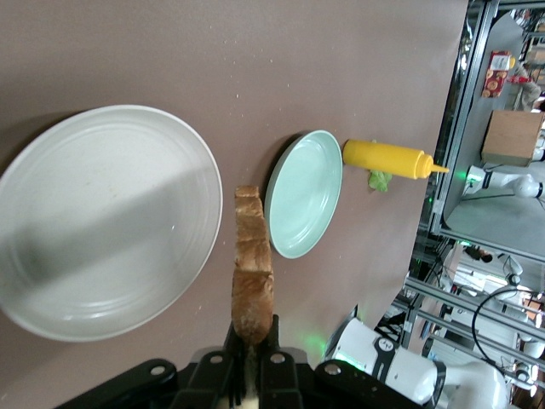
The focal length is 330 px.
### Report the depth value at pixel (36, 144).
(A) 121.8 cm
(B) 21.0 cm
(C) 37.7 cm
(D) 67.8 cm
B

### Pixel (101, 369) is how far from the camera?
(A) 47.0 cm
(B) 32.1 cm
B

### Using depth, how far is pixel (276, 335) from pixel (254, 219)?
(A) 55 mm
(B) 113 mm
A

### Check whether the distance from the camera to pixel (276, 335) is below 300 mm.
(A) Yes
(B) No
A

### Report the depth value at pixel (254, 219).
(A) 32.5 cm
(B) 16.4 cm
B

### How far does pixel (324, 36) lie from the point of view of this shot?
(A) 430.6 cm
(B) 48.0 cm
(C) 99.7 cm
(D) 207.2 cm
B

